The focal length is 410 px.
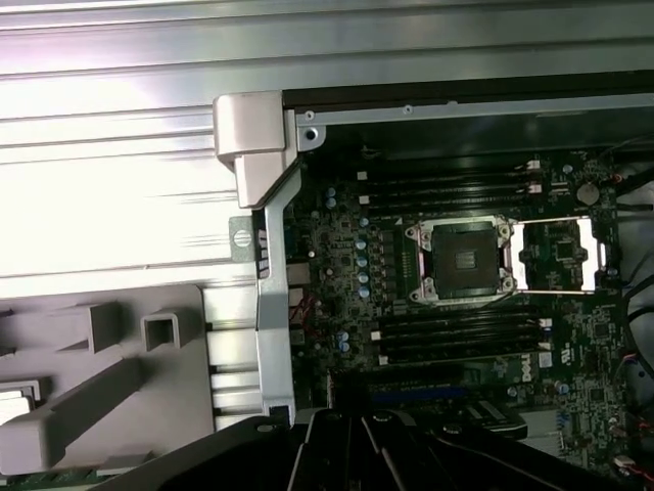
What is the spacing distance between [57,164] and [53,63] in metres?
0.091

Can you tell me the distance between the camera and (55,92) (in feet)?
1.191

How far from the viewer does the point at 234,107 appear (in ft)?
0.659

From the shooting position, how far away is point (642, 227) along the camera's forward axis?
0.376 m

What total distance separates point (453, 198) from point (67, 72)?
0.365 m

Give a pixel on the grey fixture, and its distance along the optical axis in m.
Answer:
(113, 390), 0.320 m

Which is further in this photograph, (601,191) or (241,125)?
(601,191)

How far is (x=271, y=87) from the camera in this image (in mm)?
366

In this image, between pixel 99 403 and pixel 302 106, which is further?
pixel 99 403

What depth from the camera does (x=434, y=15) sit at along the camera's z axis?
0.366 metres

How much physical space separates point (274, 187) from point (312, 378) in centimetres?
20.3

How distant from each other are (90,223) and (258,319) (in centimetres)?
24.6

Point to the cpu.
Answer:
(15,400)

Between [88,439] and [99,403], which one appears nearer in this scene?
[99,403]

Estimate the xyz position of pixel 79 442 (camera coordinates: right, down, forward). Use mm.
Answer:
(-223, 172, 363)

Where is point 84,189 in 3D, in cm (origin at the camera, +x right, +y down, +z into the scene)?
(-21.9, -5.8, 36.5)

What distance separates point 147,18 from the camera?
1.191ft

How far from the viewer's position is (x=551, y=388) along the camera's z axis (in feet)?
1.187

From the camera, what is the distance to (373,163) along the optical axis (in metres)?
0.349
